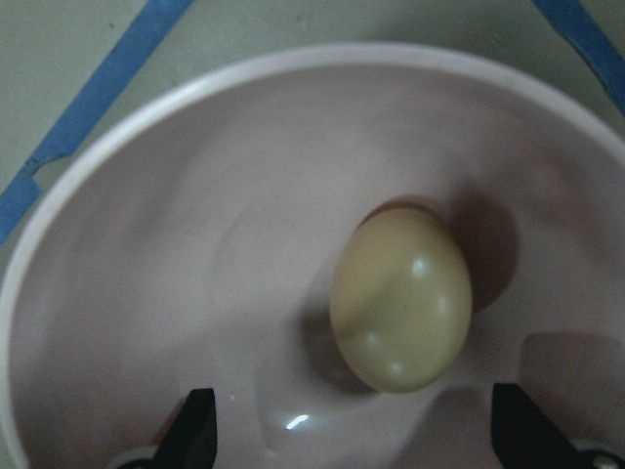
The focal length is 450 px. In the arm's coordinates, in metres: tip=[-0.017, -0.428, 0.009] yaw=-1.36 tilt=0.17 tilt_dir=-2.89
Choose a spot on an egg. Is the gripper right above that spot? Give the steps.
Egg: at (400, 298)
Spot straight below the gripper: (348, 387)
Offset right in the picture ~ 0.012 m
Offset up in the picture ~ 0.047 m
Picture right, in the arm's axes = (cos(yaw), sin(yaw)) = (cos(-1.36), sin(-1.36)) = (0.209, -0.978)
Picture up, in the arm's axes = (-sin(yaw), cos(yaw)) = (0.978, 0.209)
Move = offset right * picture right + offset up * picture up = 0.012 * (0.209, -0.978) + 0.047 * (0.978, 0.209) = (0.048, -0.002) m
New position = tip + move = (-0.017, -0.428) + (0.048, -0.002) = (0.031, -0.430) m
Length of the move = sqrt(0.048**2 + (-0.002)**2) = 0.048 m
Lined up (within 0.02 m)? 0.048 >= 0.02, so no
